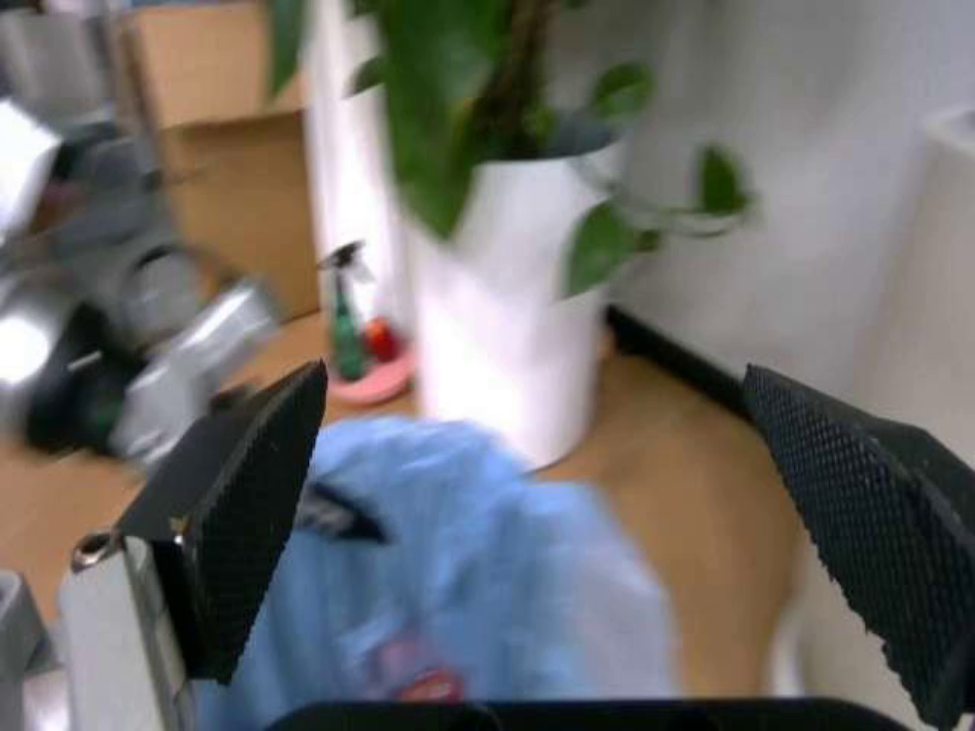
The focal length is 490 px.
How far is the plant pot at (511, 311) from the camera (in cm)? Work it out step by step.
Physical size ≈ 31.9 cm
Opposite edges: (415, 310), (601, 313)
Size in pixels = √((601 - 415)² + (313 - 310)²) = 186 px
Distance from the camera = focal length · physical size / size in pixels = 490 · 31.9 / 186 = 84.0 cm
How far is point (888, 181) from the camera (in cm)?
70.4
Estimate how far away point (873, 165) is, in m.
0.715
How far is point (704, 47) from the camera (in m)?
0.870
